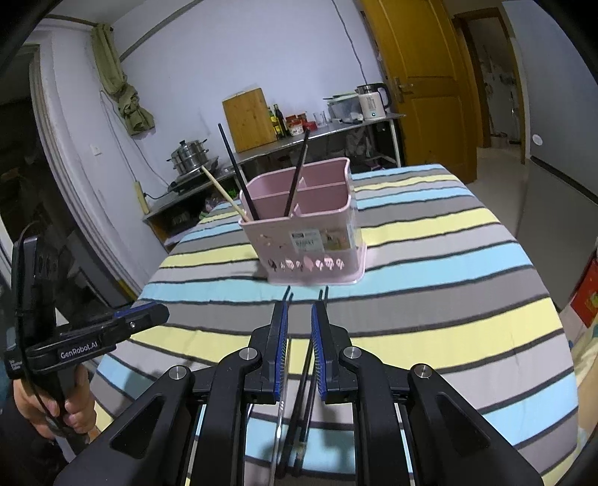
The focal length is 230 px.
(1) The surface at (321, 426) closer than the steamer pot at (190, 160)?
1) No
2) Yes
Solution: 2) Yes
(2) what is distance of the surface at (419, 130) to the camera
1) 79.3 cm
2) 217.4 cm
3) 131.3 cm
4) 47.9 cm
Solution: 3) 131.3 cm
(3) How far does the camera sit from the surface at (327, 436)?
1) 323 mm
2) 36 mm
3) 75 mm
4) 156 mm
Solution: 4) 156 mm
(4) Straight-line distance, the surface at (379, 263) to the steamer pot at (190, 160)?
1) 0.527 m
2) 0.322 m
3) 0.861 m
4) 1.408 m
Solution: 4) 1.408 m
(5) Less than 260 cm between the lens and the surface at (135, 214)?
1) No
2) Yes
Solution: 2) Yes
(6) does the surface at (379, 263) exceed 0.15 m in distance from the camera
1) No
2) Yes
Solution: 2) Yes
